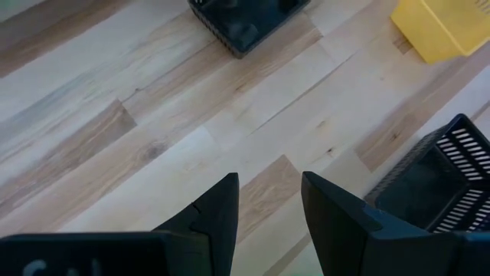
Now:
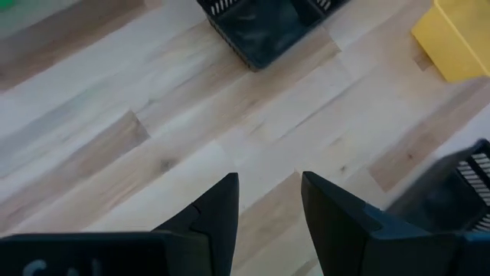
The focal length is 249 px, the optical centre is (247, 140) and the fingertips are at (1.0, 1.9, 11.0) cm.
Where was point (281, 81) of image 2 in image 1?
[265, 66]
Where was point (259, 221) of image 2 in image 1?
[249, 204]
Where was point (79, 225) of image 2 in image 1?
[68, 215]
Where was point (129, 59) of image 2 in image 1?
[114, 49]
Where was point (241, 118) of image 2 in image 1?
[227, 103]
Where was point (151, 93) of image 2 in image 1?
[137, 81]
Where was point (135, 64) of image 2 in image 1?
[121, 53]
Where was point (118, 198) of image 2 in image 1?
[106, 187]
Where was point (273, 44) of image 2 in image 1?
[256, 31]
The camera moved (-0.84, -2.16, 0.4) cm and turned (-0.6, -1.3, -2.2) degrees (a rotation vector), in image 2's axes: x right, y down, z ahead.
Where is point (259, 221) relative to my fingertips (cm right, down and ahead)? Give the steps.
Same point in image 1: (249, 204)
Lens distortion: small
Corrected for the turn = (249, 204) rotated by (0.6, 1.3, 2.2) degrees = (252, 201)
Parallax in y = 201 − 221 = -20 px
Pixels from centre = 201 − 140 = 61 px
Depth = (focal length × move down − pixels from centre × move ahead) ÷ parallax = (249 × (-2.16) − 61 × 0.4) ÷ (-20) = (-537.84 − 24.4) ÷ (-20) = -562.24 ÷ (-20) = 28.1 cm
Right of the camera = (x − centre x) × depth ÷ focal length = (259 − 247) × 28.1 ÷ 249 = 1.4 cm
Down from the camera = (y − centre y) × depth ÷ focal length = (221 − 140) × 28.1 ÷ 249 = 9.1 cm
From the fingertips = (right, down, depth) − fingertips = (1.4, 9.1, 28.1) − (1.0, 1.9, 11.0) = (0.4, 7.2, 17.1) cm
Between the fingers? no
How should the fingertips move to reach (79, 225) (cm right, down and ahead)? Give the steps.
Same point in image 1: (68, 215)
Lens distortion: small
Corrected for the turn = (68, 215) rotated by (0.6, 1.3, 2.2) degrees = (74, 204)
Parallax in y = 204 − 225 = -21 px
Pixels from centre = 204 − 140 = 64 px
Depth = (focal length × move down − pixels from centre × move ahead) ÷ parallax = (249 × (-2.16) − 64 × 0.4) ÷ (-21) = (-537.84 − 25.6) ÷ (-21) = -563.44 ÷ (-21) = 26.8 cm
Right of the camera ≈ -18.3 cm
Down from the camera ≈ 9.3 cm
From the fingertips = (right, down, depth) − fingertips = (-18.3, 9.3, 26.8) − (1.0, 1.9, 11.0) = (-19.3, 7.4, 15.8) cm
Between the fingers? no
